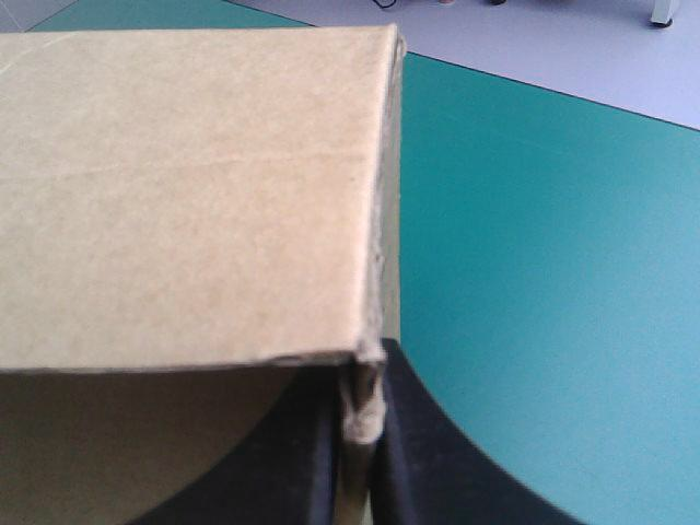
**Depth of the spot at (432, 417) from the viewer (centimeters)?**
8.7

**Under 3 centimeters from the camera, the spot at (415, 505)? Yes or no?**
No

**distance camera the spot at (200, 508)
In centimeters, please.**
6.1

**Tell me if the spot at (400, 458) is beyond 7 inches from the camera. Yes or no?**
No

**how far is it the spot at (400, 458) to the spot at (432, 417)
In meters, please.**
0.014

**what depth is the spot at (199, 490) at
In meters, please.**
0.066

